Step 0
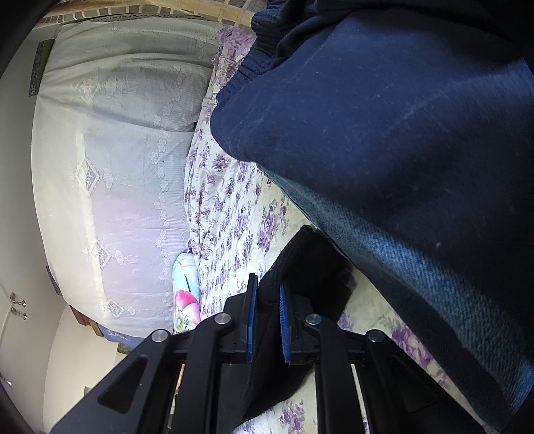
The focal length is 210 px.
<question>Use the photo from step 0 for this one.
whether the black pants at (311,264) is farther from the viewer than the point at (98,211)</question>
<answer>no</answer>
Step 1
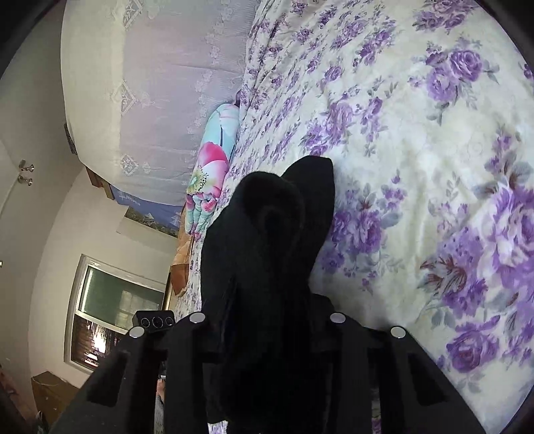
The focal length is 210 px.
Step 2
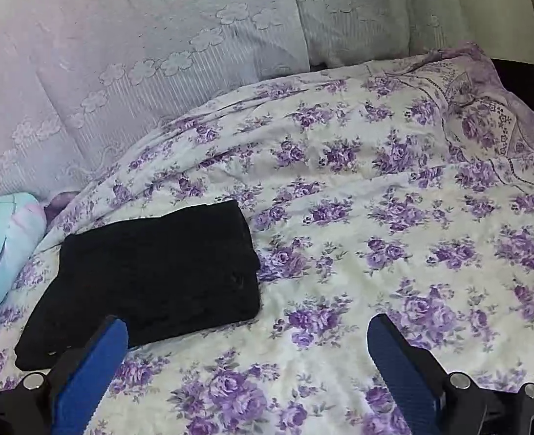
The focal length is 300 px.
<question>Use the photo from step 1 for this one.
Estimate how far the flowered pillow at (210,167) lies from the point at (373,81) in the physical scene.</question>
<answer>~53.6 centimetres</answer>
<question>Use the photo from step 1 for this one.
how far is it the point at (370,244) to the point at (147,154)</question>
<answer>~117.2 centimetres</answer>
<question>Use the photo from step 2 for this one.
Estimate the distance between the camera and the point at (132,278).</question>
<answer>~28.2 centimetres</answer>
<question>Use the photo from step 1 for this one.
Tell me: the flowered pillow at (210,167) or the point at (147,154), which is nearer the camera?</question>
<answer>the flowered pillow at (210,167)</answer>
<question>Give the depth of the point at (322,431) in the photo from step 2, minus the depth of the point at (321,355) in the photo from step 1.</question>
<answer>8.5 centimetres</answer>
